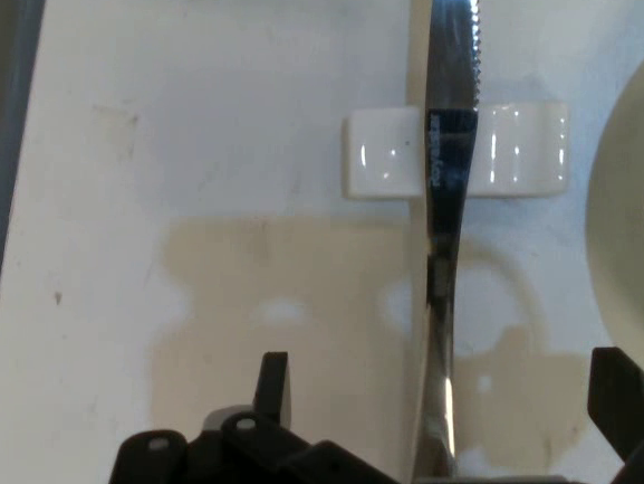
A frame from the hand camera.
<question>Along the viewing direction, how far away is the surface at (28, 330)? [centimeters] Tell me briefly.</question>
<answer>Approximately 27.7 cm.</answer>
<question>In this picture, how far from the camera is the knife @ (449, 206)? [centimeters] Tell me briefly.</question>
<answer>About 23.9 cm.</answer>
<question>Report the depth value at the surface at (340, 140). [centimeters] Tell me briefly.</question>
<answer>The camera is 25.6 cm from the surface at (340, 140).</answer>
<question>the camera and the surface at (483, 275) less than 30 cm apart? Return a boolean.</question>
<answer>true</answer>
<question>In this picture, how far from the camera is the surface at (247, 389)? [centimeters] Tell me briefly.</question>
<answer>It's roughly 26.5 cm from the lens.</answer>
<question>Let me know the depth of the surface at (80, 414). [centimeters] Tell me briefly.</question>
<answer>Roughly 27.5 cm.</answer>
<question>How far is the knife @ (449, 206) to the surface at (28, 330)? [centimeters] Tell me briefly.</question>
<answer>My estimate is 17.6 cm.</answer>
